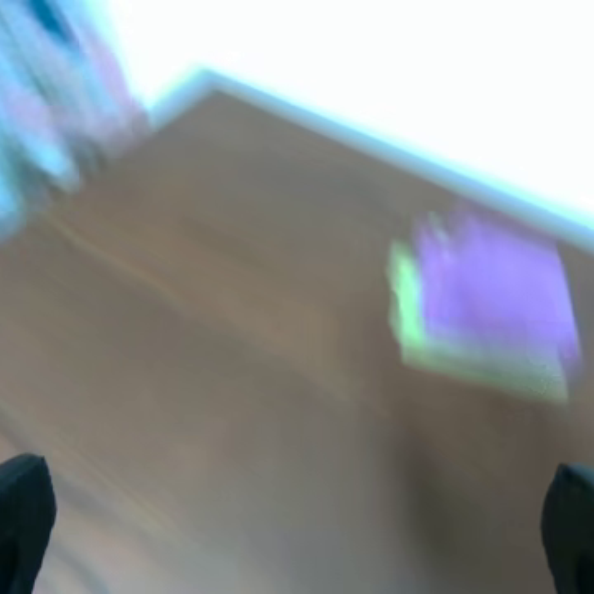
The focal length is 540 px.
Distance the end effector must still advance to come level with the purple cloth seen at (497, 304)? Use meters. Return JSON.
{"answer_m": 0.359}
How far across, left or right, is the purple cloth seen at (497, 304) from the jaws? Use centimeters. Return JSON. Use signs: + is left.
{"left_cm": -18.3}
